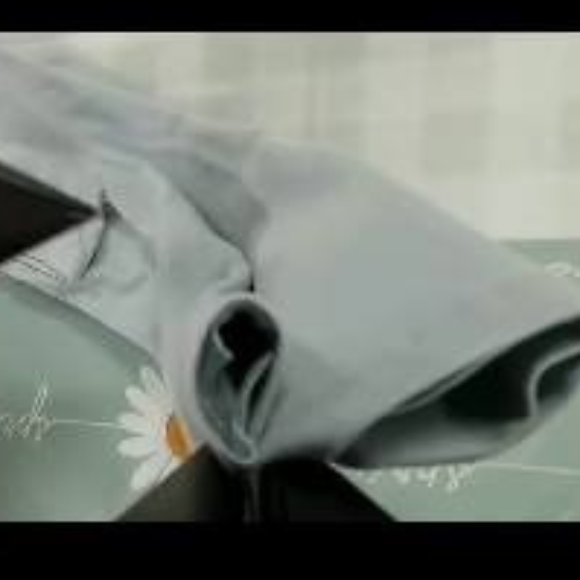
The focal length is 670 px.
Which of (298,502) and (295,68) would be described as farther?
(295,68)

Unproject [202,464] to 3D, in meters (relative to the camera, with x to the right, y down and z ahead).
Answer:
(-0.021, 0.042, 0.158)

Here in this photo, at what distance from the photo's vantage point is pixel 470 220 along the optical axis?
1.390 ft

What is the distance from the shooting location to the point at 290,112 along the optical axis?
18.52 inches

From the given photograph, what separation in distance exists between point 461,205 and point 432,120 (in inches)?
2.29

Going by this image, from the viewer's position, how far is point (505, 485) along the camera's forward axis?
1.298 ft

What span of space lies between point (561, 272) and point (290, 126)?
0.200 metres

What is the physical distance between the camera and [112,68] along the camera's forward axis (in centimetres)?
52.6

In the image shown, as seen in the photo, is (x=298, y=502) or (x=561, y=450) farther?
(x=561, y=450)

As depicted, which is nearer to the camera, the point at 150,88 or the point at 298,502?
the point at 298,502

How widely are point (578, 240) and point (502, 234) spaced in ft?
0.135

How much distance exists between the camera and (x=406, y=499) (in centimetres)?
41.2

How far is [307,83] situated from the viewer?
1.534ft

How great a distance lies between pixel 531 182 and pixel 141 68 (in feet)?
0.980

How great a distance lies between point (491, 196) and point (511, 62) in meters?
0.082

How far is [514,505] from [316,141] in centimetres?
26.2

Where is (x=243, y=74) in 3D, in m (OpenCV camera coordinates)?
(-0.034, -0.155, 0.486)

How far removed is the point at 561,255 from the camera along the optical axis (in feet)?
1.325

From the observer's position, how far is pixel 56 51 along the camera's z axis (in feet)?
1.792

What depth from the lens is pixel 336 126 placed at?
45.8 centimetres

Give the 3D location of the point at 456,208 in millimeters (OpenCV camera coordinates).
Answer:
(103, -51, 427)
